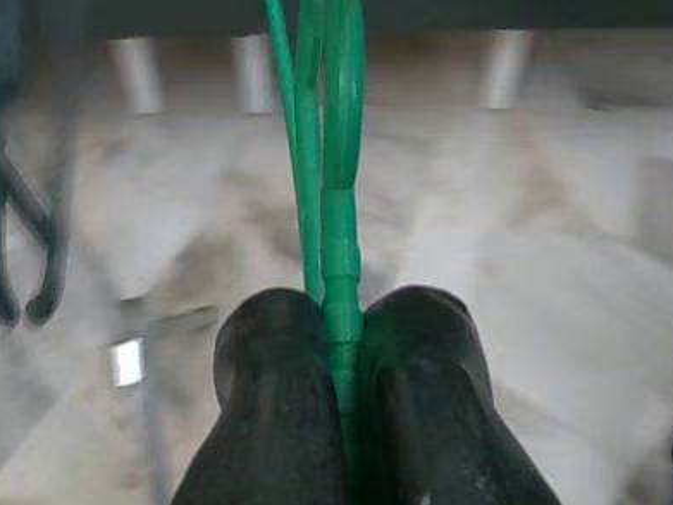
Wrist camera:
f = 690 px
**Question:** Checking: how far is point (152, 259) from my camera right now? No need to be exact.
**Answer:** 954 mm

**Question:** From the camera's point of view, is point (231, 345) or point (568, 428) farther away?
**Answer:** point (568, 428)

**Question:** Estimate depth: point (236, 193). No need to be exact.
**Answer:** 1030 mm

